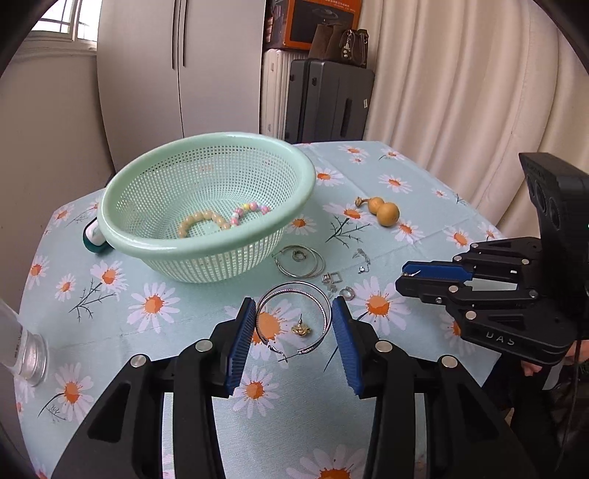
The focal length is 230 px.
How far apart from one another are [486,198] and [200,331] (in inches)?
36.38

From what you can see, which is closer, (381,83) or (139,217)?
(139,217)

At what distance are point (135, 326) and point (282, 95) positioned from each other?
131.8cm

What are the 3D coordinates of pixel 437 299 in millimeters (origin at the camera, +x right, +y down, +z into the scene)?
(100, 37, 135)

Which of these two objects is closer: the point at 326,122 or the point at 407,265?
the point at 407,265

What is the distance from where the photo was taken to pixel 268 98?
1.154 metres

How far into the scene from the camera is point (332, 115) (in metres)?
0.967

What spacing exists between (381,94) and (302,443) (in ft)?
4.351

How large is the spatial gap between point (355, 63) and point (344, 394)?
3.985 ft

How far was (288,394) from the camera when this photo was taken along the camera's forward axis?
0.138m

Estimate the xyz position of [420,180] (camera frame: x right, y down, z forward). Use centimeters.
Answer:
(25.1, -13.5, 39.7)

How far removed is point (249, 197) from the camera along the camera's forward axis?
28.3cm

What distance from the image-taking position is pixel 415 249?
0.254 meters

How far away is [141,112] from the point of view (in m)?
0.914

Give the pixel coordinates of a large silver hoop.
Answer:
(293,320)

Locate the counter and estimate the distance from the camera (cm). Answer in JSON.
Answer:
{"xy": [423, 228], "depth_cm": 28.5}

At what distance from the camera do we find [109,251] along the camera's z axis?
207mm

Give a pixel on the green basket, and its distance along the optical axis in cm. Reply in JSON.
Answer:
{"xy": [154, 243], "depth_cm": 11.9}

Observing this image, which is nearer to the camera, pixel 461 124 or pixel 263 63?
pixel 461 124

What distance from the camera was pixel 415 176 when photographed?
409 millimetres
